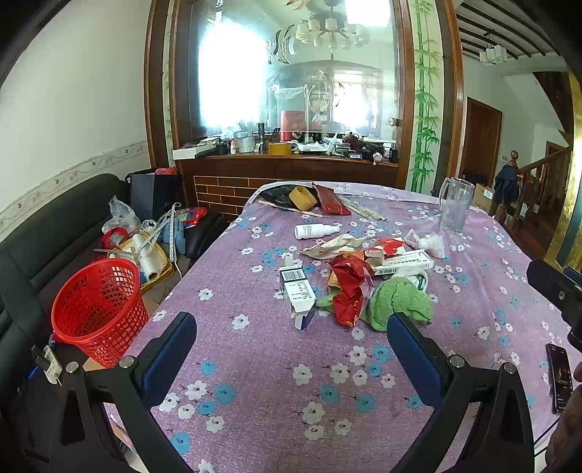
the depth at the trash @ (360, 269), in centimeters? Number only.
25.5
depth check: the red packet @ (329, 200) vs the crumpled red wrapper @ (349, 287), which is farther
red packet
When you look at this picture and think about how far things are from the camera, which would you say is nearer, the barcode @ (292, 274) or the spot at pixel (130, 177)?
barcode @ (292, 274)
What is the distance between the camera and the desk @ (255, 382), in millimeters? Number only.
215
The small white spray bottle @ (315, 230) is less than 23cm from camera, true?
no
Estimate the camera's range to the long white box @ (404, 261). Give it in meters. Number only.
0.340
